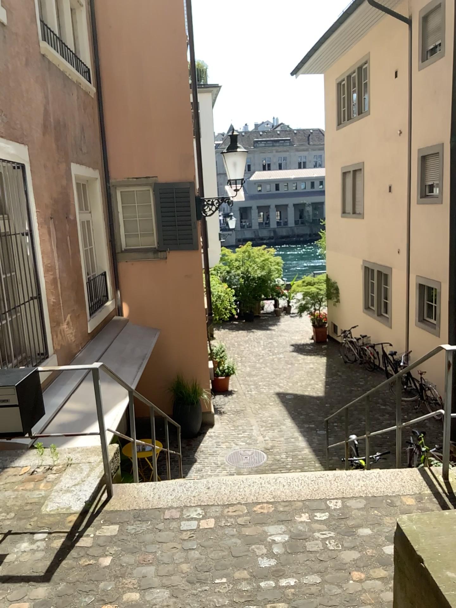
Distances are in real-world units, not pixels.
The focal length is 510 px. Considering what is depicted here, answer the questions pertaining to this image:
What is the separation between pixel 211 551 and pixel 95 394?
1163mm

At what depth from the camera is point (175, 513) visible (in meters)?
3.05

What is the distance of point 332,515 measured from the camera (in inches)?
117

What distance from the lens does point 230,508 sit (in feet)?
10.1

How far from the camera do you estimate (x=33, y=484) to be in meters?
3.47

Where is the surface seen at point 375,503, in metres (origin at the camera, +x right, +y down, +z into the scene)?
(0.88, 1.21, 3.06)

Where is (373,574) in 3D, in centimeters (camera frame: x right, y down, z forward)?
(70, 132, 246)

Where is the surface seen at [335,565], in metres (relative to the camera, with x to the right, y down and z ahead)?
(0.53, 1.32, 2.54)

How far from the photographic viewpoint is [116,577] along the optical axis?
2.57 meters

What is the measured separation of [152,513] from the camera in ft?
10.0

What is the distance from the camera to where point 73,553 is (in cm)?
273

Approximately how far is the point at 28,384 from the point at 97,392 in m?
0.42

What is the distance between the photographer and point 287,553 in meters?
2.66

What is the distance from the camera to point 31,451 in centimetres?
398
